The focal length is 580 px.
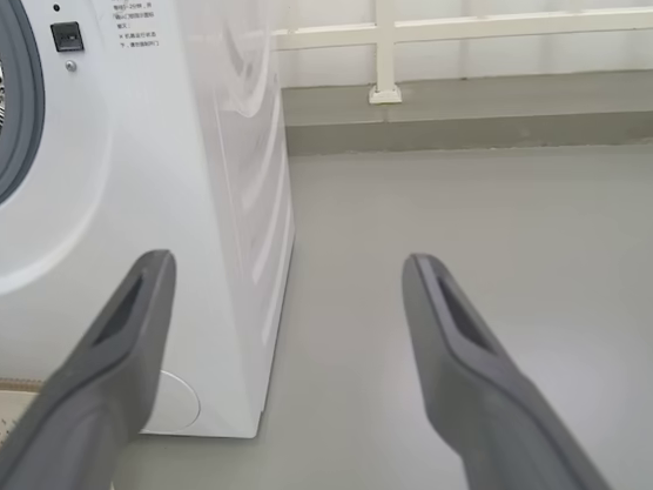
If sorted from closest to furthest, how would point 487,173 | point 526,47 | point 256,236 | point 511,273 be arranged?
point 256,236 → point 511,273 → point 487,173 → point 526,47

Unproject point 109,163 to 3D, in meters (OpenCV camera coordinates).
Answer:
(-0.171, -0.062, 0.440)

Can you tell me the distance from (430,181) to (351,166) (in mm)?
160

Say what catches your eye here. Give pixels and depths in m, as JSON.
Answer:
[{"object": "white railing", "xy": [578, 15], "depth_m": 1.142}]

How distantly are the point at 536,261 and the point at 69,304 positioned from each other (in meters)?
0.64

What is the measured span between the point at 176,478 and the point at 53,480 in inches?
23.69

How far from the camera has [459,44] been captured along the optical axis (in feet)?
4.22

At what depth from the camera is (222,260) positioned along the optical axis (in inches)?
19.26

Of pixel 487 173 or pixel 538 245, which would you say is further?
pixel 487 173

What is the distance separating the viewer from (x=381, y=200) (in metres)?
1.04

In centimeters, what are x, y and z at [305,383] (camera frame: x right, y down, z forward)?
(-2.8, 16.1, 71.1)

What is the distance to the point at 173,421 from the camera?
0.61 m

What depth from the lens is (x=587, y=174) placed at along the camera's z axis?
1.07 metres

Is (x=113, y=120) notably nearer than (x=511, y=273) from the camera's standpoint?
Yes

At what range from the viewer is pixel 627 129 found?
1148 mm

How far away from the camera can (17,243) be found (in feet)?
1.67

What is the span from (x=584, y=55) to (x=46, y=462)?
4.728ft

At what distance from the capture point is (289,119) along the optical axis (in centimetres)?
118.9
